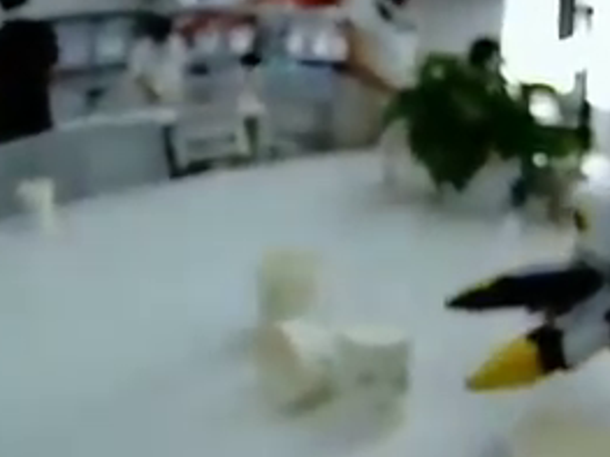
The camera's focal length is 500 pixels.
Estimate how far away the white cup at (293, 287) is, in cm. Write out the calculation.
Physical size ≈ 5.8 cm
Edges: (258, 287), (316, 287)
Size in pixels = 316 - 258 = 58 px
Depth = focal length · physical size / size in pixels = 500 · 5.8 / 58 = 50.0 cm
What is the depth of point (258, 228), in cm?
83.2
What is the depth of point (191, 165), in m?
1.29
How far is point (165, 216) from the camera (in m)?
0.90
